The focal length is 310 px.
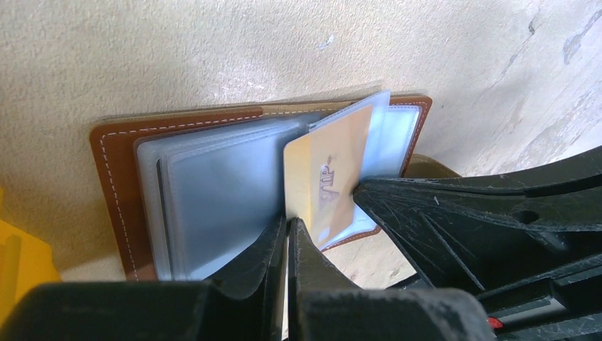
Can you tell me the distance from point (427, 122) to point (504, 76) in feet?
0.236

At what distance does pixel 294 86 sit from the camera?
12.4cm

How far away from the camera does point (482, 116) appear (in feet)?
0.720

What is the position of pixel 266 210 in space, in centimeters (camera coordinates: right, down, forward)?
(-1.9, 1.8, 14.5)

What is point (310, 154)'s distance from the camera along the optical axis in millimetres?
136

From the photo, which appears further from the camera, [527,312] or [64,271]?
[527,312]

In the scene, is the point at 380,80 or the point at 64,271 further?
the point at 380,80

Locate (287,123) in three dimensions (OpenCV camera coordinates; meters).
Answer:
(-0.008, -0.021, 0.128)

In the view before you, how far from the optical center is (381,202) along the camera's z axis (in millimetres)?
167

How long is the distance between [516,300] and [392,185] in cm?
7.6

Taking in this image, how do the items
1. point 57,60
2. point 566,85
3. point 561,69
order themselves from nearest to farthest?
point 57,60 → point 561,69 → point 566,85

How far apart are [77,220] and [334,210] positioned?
0.115 meters

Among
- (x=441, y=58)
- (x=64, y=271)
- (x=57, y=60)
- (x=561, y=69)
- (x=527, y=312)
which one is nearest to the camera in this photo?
(x=57, y=60)

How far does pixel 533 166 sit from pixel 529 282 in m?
0.277

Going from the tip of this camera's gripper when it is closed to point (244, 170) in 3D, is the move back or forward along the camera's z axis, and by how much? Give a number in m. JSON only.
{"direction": "back", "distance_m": 0.023}

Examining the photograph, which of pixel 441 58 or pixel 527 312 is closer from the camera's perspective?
pixel 527 312

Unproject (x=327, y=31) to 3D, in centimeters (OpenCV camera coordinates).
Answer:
(0.8, -5.5, 11.8)

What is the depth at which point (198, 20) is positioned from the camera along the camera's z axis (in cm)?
9.2

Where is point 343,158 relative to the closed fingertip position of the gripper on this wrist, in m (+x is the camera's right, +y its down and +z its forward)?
(0.027, -0.032, 0.004)

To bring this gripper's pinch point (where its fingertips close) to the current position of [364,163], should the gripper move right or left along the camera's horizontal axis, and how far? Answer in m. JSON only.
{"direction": "right", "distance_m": 0.040}

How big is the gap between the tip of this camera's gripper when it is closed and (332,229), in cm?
4.0

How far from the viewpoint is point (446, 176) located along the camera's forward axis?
19.3 centimetres

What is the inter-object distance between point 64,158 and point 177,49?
0.049 m

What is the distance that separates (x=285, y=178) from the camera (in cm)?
13.4

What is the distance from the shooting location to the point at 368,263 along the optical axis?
26.2 centimetres

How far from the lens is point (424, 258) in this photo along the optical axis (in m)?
0.166
